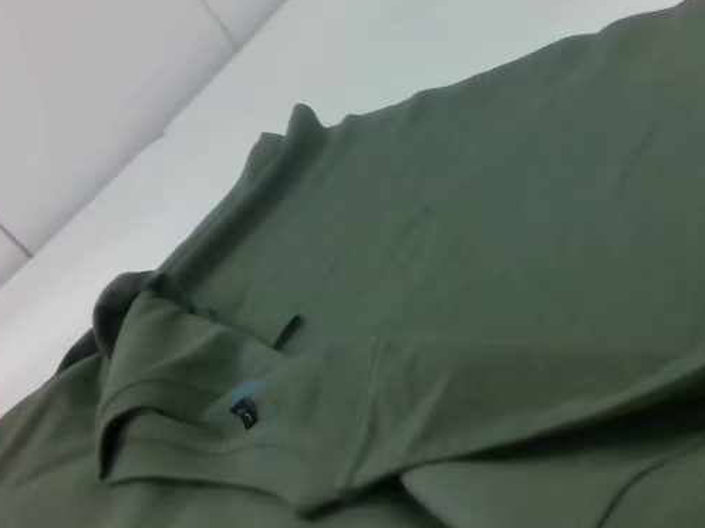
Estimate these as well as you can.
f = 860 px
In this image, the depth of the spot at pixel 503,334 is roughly 36 cm.
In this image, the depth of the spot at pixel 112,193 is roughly 96 cm.
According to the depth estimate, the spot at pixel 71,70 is 101 cm from the camera.
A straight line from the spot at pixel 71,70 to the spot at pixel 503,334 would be 79 cm long.
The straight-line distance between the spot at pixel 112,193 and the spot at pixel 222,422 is 57 cm.
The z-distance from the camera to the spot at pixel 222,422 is 44 cm.
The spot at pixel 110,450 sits 48 cm from the camera.
